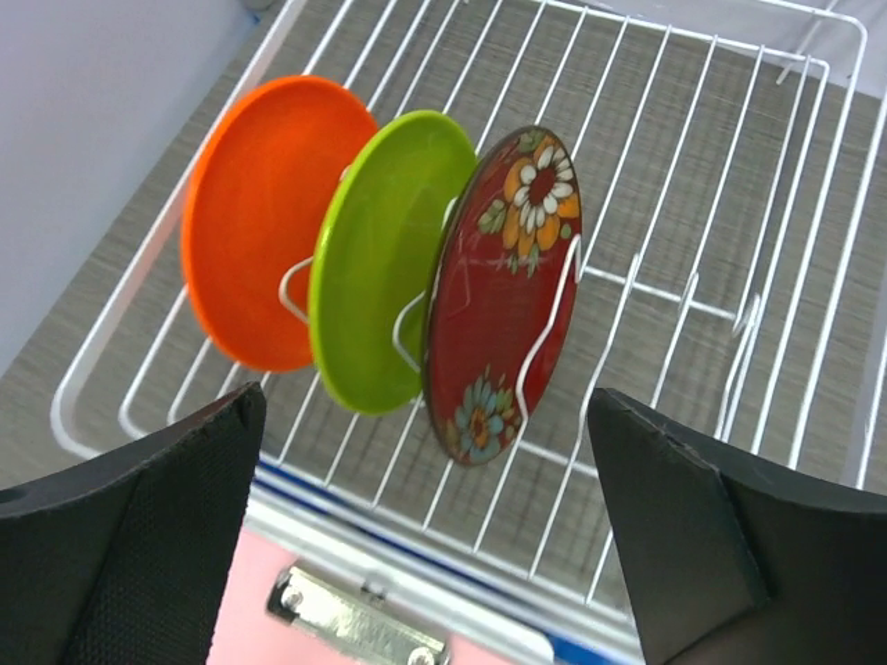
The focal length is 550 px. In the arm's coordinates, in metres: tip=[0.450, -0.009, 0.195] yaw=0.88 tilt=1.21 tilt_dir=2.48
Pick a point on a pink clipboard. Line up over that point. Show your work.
Pink clipboard: at (254, 637)
Going straight down, the gripper lands at: (449, 443)
Offset right in the image ≈ -0.105 m
Offset up in the image ≈ -0.087 m
Image right, in the arm's axes = (cos(yaw), sin(yaw)) = (cos(0.88), sin(0.88)) = (0.637, 0.771)
Image up, in the arm's axes = (-sin(yaw), cos(yaw)) = (-0.771, 0.637)
Move = offset right × image right + offset up × image up = -0.105 × (0.637, 0.771) + (-0.087) × (-0.771, 0.637) = (0.000, -0.136) m
Target = tip + move = (0.450, -0.009) + (0.000, -0.136) = (0.450, -0.145) m
Length of the move = √(0.000² + (-0.136)²) = 0.136 m
Lined up already (within 0.02 m)? 0.136 ≥ 0.02, so no
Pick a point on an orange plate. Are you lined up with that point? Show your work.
Orange plate: at (275, 158)
Going straight down, the gripper lands at: (449, 443)
Offset right in the image ≈ -0.077 m
Offset up in the image ≈ 0.127 m
Image right, in the arm's axes = (cos(yaw), sin(yaw)) = (cos(0.88), sin(0.88)) = (0.637, 0.771)
Image up, in the arm's axes = (-sin(yaw), cos(yaw)) = (-0.771, 0.637)
Move = offset right × image right + offset up × image up = -0.077 × (0.637, 0.771) + 0.127 × (-0.771, 0.637) = (-0.147, 0.022) m
Target = tip + move = (0.450, -0.009) + (-0.147, 0.022) = (0.303, 0.013) m
Length of the move = √((-0.147)² + 0.022²) = 0.149 m
Lined up (within 0.02 m)? 0.149 ≥ 0.02, so no
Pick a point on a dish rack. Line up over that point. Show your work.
Dish rack: at (707, 137)
Going straight down, the gripper lands at: (449, 443)
Offset right in the image ≈ 0.169 m
Offset up in the image ≈ 0.208 m
Image right, in the arm's axes = (cos(yaw), sin(yaw)) = (cos(0.88), sin(0.88)) = (0.637, 0.771)
Image up, in the arm's axes = (-sin(yaw), cos(yaw)) = (-0.771, 0.637)
Move = offset right × image right + offset up × image up = 0.169 × (0.637, 0.771) + 0.208 × (-0.771, 0.637) = (-0.053, 0.263) m
Target = tip + move = (0.450, -0.009) + (-0.053, 0.263) = (0.397, 0.254) m
Length of the move = √((-0.053)² + 0.263²) = 0.268 m
Lined up already (within 0.02 m)? 0.268 ≥ 0.02, so no
